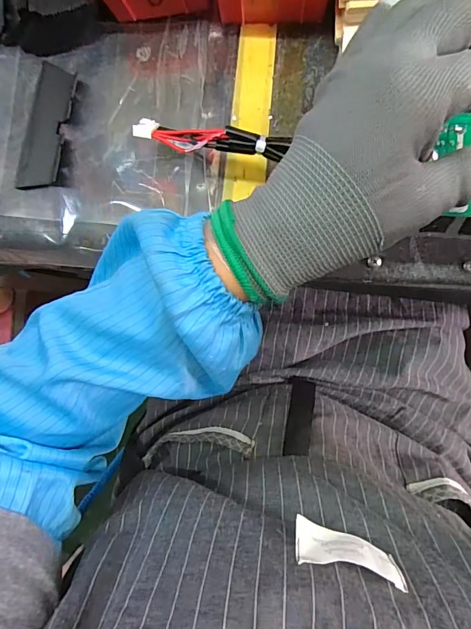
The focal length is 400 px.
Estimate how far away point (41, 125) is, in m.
0.340
